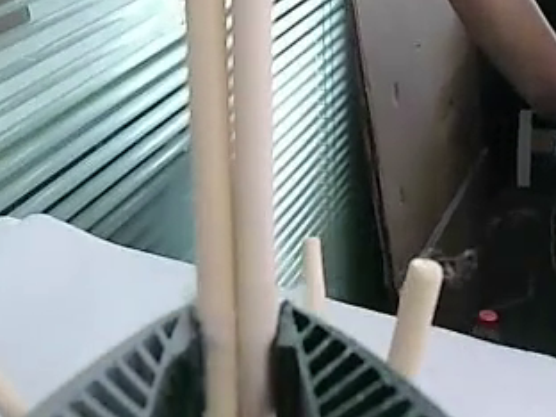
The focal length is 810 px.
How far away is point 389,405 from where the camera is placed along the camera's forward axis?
105 millimetres

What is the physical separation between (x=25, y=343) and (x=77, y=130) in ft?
0.799

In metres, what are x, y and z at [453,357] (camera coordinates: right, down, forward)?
(0.088, 0.075, 0.417)

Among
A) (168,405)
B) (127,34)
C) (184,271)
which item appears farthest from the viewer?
(127,34)

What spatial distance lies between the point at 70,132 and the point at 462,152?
3.108ft

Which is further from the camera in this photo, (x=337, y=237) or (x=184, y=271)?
(x=337, y=237)

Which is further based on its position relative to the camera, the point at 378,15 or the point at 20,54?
the point at 378,15

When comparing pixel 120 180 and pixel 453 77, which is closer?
pixel 120 180

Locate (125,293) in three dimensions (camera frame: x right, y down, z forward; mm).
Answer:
(-88, 49, 468)

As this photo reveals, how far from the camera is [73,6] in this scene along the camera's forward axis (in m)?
0.616

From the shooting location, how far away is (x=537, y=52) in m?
0.854

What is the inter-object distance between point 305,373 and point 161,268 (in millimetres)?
380

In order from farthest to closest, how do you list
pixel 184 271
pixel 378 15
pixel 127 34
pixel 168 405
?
pixel 378 15 > pixel 127 34 > pixel 184 271 > pixel 168 405

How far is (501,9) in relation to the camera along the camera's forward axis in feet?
2.749

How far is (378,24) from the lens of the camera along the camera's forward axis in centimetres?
108.8

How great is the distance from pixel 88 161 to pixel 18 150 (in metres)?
0.078

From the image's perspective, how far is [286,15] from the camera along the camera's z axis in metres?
0.908

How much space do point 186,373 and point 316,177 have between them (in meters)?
0.908

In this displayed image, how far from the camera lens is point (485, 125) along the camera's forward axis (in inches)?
61.12

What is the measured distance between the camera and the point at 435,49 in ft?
4.208

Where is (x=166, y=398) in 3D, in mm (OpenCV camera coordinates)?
(-15, 25, 110)

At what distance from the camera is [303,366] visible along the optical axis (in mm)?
116

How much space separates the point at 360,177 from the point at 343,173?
6.7 centimetres
